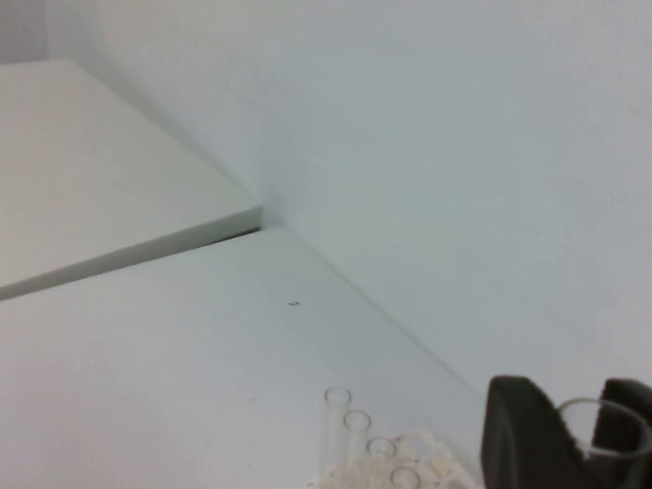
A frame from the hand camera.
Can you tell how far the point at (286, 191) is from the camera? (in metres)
0.687 metres.
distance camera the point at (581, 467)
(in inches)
3.3 inches.
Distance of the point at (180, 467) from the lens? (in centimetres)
45.3 centimetres.
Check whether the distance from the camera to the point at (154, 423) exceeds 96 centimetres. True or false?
False.
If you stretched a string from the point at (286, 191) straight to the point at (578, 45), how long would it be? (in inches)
14.2 inches.
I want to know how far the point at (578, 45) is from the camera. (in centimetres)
39.1 centimetres.
